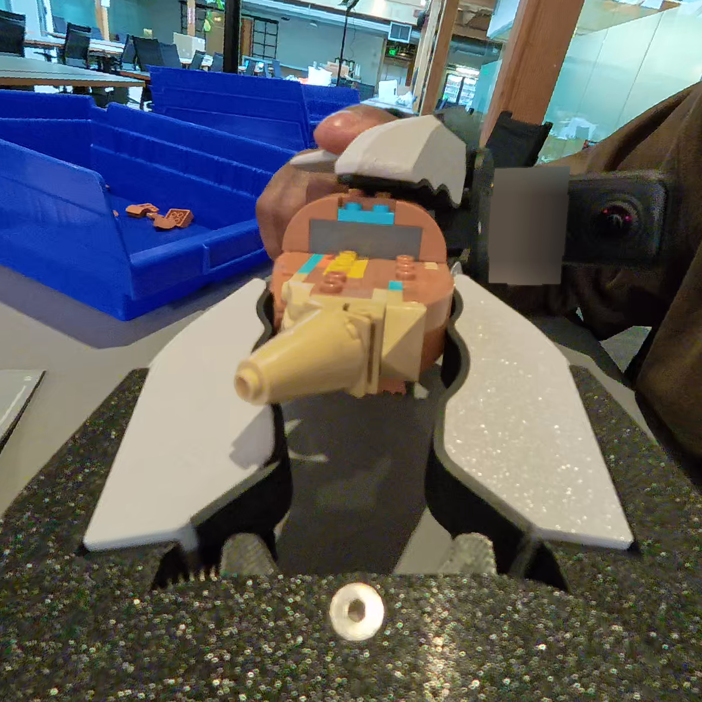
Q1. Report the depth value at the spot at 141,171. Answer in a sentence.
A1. The spot at 141,171 sits about 0.476m away.

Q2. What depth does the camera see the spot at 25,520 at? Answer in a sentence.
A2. That's 0.067m.

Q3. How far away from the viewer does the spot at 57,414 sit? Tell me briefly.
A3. Somewhere near 0.225m.

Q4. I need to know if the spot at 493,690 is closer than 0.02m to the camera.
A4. no

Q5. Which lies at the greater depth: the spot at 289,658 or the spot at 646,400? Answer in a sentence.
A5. The spot at 646,400 is deeper.

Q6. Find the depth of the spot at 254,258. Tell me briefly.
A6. Roughly 0.386m from the viewpoint.

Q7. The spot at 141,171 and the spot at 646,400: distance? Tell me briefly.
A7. Straight line: 0.535m.

